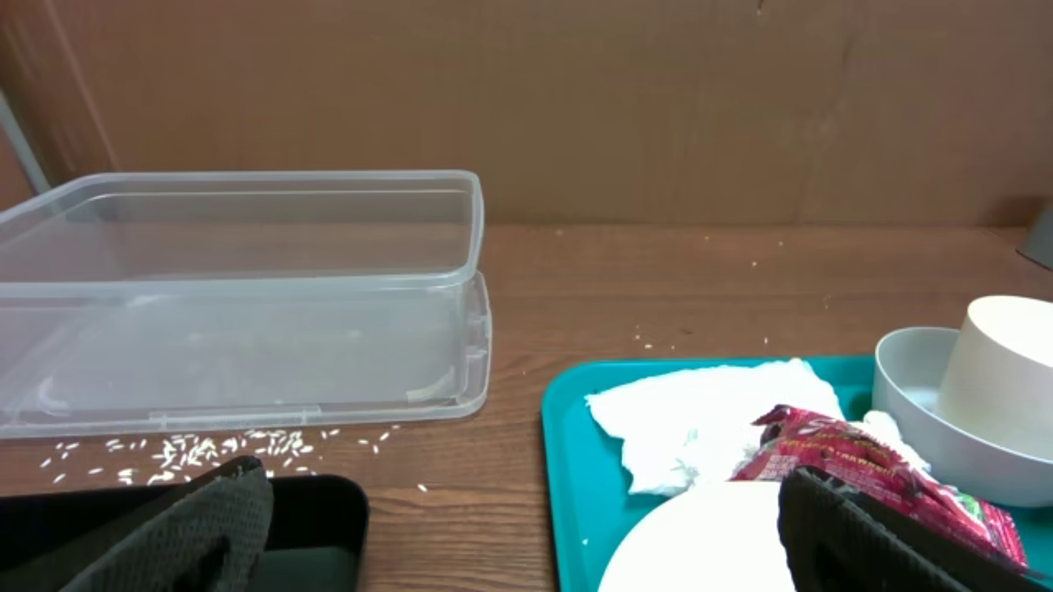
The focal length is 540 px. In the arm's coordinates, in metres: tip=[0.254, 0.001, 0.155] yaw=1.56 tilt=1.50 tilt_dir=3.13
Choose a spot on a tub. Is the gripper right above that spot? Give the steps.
Tub: at (247, 296)
Where the gripper would land: below the image
Error right in the image ≈ -0.147 m
Error up in the image ≈ 0.177 m
Image right, in the arm's axes = (cos(yaw), sin(yaw)) = (cos(1.56), sin(1.56)) = (0.011, 1.000)
Image up, in the arm's axes = (-sin(yaw), cos(yaw)) = (-1.000, 0.011)
Move = error right × image right + error up × image up = -0.147 × (0.011, 1.000) + 0.177 × (-1.000, 0.011) = (-0.179, -0.145) m
Goal = tip + move = (0.254, 0.001) + (-0.179, -0.145) = (0.075, -0.144) m
Distance to move = √((-0.179)² + (-0.145)²) = 0.230 m
Lined up (within 0.02 m)? 0.230 ≥ 0.02, so no
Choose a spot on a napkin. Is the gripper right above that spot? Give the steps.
Napkin: at (691, 418)
Where the gripper would land: below the image
Error right in the image ≈ 0.105 m
Error up in the image ≈ 0.181 m
Image right, in the arm's axes = (cos(yaw), sin(yaw)) = (cos(1.56), sin(1.56)) = (0.011, 1.000)
Image up, in the arm's axes = (-sin(yaw), cos(yaw)) = (-1.000, 0.011)
Move = error right × image right + error up × image up = 0.105 × (0.011, 1.000) + 0.181 × (-1.000, 0.011) = (-0.180, 0.107) m
Goal = tip + move = (0.254, 0.001) + (-0.180, 0.107) = (0.074, 0.108) m
Distance to move = √((-0.180)² + 0.107²) = 0.209 m
Lined up (within 0.02 m)? 0.209 ≥ 0.02, so no
